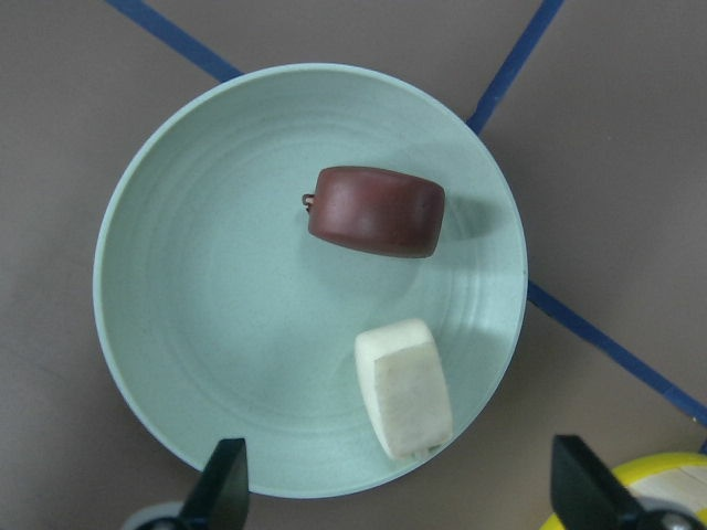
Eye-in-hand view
the camera and the spot at pixel (513, 426) less than 50 cm apart? (yes/no)

Yes

Please report the distance between the lens and the spot at pixel (280, 38).

24 cm

Camera distance of the spot at pixel (603, 216)?

29 cm

